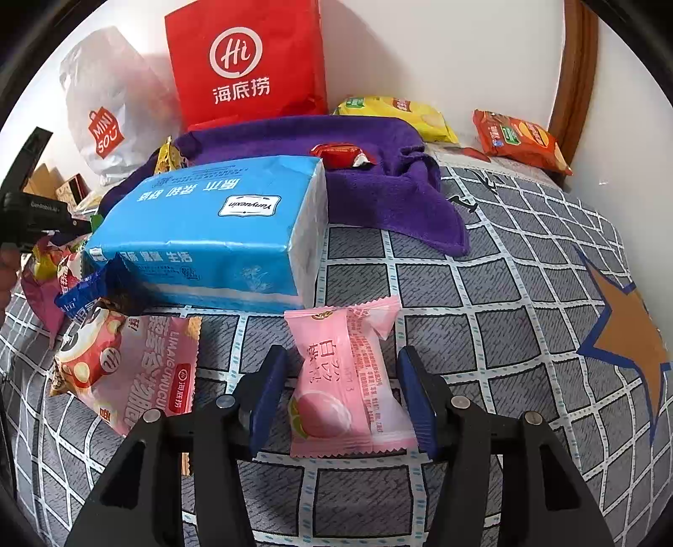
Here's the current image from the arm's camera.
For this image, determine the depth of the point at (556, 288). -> Along the camera's viewing axis, the point at (556, 288) is 142 mm out.
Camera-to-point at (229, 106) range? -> The camera sees the point at (229, 106) at a depth of 291 mm.
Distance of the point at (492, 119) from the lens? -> The point at (492, 119) appears at a camera distance of 314 mm.
